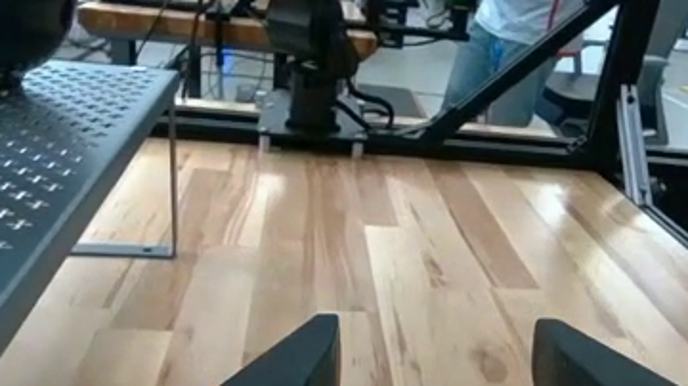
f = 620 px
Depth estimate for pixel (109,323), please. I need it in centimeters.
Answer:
Roughly 38.9 cm
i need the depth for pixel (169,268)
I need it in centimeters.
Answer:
Roughly 46.0 cm
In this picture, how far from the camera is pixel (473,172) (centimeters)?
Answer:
Roughly 73.7 cm
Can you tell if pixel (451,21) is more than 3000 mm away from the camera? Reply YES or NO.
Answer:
NO
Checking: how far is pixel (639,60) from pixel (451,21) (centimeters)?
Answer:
Roughly 133.5 cm
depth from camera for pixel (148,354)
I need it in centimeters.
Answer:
Roughly 36.4 cm
